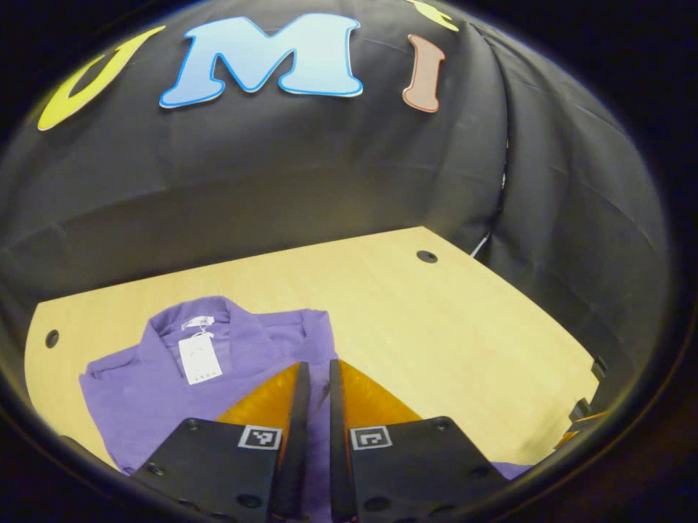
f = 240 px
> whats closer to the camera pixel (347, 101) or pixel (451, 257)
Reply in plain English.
Closer: pixel (347, 101)
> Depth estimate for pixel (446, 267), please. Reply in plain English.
Estimated at 50.7 cm.
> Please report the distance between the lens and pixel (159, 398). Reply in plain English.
Roughly 14.6 cm from the viewpoint.
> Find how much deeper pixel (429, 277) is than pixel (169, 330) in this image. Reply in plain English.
Just about 22.5 cm.
